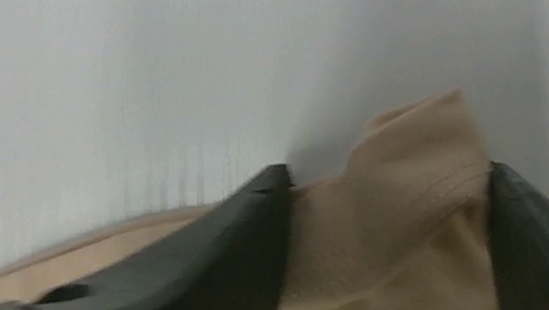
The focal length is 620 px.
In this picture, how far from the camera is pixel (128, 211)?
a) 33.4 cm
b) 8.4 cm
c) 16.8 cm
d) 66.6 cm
c)
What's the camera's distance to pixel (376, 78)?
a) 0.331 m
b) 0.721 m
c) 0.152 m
c)
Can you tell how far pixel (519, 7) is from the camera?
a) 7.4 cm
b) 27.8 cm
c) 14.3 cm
c)
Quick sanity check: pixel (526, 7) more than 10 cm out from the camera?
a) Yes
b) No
a)
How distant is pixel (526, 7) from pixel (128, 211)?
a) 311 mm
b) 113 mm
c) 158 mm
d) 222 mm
b)
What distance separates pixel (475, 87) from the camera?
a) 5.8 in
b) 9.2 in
a)
